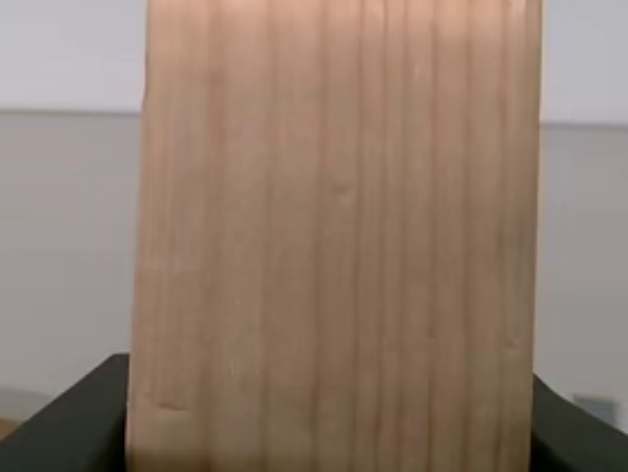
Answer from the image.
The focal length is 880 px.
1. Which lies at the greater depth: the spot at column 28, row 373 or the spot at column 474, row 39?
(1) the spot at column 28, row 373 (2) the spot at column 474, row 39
(1) the spot at column 28, row 373
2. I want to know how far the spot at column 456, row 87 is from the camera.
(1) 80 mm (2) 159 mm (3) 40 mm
(1) 80 mm
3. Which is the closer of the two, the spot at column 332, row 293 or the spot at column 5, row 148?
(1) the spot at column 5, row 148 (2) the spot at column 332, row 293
(2) the spot at column 332, row 293
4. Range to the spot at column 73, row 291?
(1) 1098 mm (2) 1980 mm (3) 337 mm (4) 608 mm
(4) 608 mm
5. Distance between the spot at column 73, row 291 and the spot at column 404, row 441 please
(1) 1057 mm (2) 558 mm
(2) 558 mm
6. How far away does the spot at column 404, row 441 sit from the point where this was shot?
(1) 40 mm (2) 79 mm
(2) 79 mm
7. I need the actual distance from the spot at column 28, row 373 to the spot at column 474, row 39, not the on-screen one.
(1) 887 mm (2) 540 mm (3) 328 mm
(2) 540 mm
